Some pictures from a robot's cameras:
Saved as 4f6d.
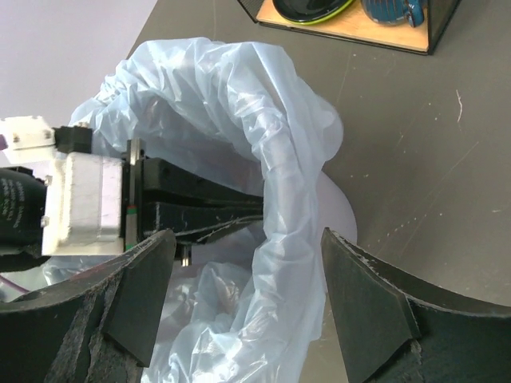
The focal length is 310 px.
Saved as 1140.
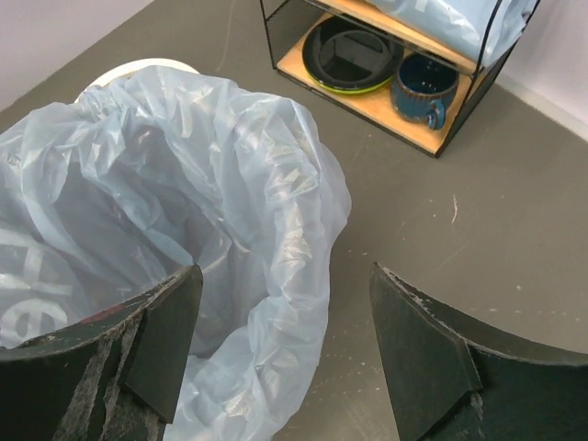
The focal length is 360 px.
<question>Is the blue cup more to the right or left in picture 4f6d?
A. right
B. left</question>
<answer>A</answer>
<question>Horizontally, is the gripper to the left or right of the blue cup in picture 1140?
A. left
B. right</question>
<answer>A</answer>
